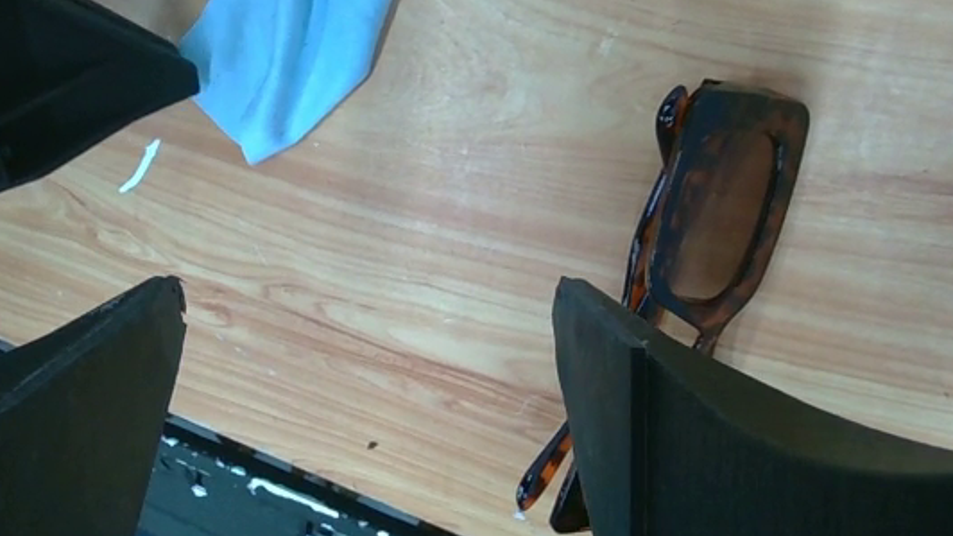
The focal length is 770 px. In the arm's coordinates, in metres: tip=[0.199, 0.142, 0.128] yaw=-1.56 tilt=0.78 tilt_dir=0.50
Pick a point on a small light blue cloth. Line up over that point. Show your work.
Small light blue cloth: at (278, 43)
Going straight down, the gripper lands at: (529, 194)
Error right in the image ~ -0.091 m
Error up in the image ~ 0.048 m
Image right, in the arm's axes = (cos(yaw), sin(yaw)) = (cos(-1.56), sin(-1.56)) = (0.011, -1.000)
Image up, in the arm's axes = (-sin(yaw), cos(yaw)) = (1.000, 0.011)
Move = error right * image right + error up * image up = -0.091 * (0.011, -1.000) + 0.048 * (1.000, 0.011) = (0.047, 0.092) m
Target = tip + move = (0.199, 0.142) + (0.047, 0.092) = (0.246, 0.234) m
Length of the move = sqrt(0.047**2 + 0.092**2) = 0.103 m
Lined up already (within 0.02 m)? 0.103 >= 0.02, so no
